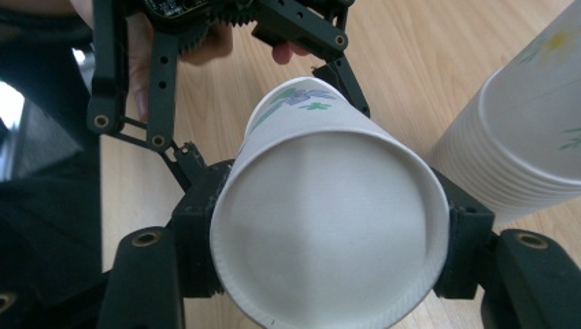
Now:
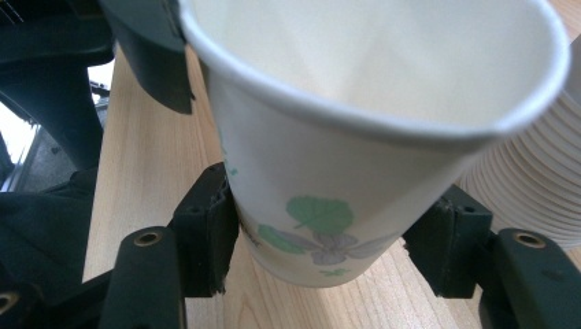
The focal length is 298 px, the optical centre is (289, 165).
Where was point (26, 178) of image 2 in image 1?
[23, 141]
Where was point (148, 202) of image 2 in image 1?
[150, 192]
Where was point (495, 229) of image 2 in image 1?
hidden
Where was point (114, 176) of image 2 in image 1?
[116, 167]
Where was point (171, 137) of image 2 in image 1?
hidden
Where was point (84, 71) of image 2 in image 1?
[71, 53]
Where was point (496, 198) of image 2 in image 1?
hidden
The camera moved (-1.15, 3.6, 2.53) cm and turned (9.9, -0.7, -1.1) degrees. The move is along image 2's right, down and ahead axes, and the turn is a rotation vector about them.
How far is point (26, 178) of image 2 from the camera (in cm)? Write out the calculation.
Match in image 1: (23, 141)
Lens distortion: small
Corrected for the turn = (23, 141) rotated by (-9.9, 0.7, 1.1) degrees = (30, 188)
Parallax in y = 188 - 178 = 10 px
Pixels from centre = 188 - 165 = 23 px
Depth = (focal length · move down - pixels from centre · move ahead) / parallax = (298 · 3.6 - 23 · 2.53) / 10 = (1072.8 - 58.19) / 10 = 1014.61 / 10 = 101.5 cm
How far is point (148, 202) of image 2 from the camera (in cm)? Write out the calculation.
Match in image 1: (150, 192)
Lens distortion: small
Corrected for the turn = (150, 192) rotated by (-9.9, 0.7, 1.1) degrees = (149, 242)
Parallax in y = 242 - 202 = 40 px
Pixels from centre = 242 - 165 = 77 px
Depth = (focal length · move down - pixels from centre · move ahead) / parallax = (298 · 3.6 - 77 · 2.53) / 40 = (1072.8 - 194.81) / 40 = 877.99 / 40 = 21.9 cm
